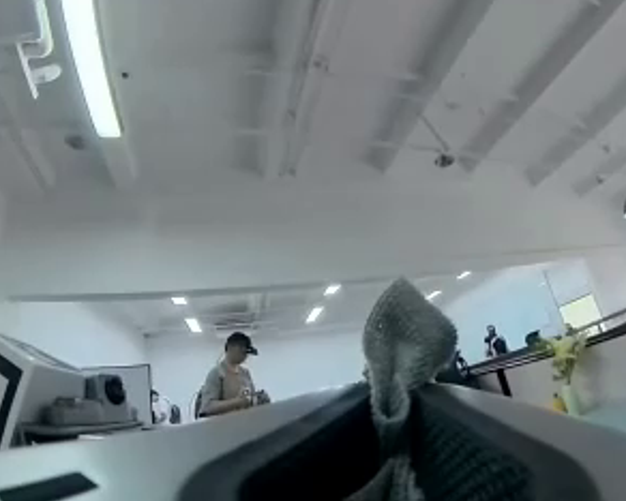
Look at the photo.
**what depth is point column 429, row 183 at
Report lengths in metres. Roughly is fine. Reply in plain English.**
About 3.9 meters from the camera.

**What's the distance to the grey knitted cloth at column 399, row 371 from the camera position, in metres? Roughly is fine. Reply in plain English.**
0.1 meters, roughly.

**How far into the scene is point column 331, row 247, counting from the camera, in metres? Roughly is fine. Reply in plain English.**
Roughly 3.3 meters.

